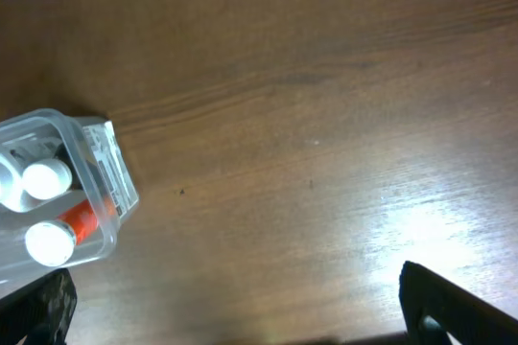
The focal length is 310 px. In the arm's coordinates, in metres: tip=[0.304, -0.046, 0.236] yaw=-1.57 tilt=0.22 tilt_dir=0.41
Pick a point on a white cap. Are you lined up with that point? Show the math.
White cap: pixel (47, 175)
Spot straight below the gripper: (246, 153)
Error right in the picture ≈ -0.147 m
Error up in the picture ≈ -0.002 m
Picture right, in the arm's axes = (cos(yaw), sin(yaw)) = (cos(-1.57), sin(-1.57)) = (0.001, -1.000)
Picture up, in the arm's axes = (-sin(yaw), cos(yaw)) = (1.000, 0.001)
Move = error right × picture right + error up × picture up = -0.147 × (0.001, -1.000) + (-0.002) × (1.000, 0.001) = (-0.002, 0.147) m
Goal = tip + move = (0.304, -0.046) + (-0.002, 0.147) = (0.302, 0.101) m
Length of the move = √((-0.002)² + 0.147²) = 0.147 m
Lined up (within 0.02 m)? 0.147 ≥ 0.02, so no
